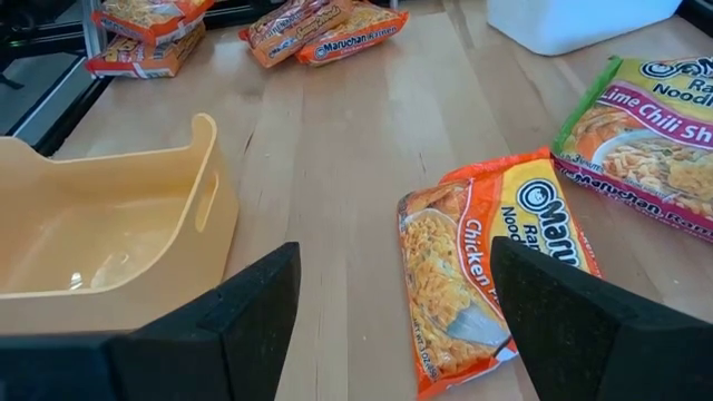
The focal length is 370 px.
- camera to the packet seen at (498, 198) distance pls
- 238 mm.
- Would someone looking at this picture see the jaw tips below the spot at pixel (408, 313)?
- No.
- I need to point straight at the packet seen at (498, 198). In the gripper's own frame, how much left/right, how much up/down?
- Right by 83 mm; down by 27 mm.
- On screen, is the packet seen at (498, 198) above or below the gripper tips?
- Above.
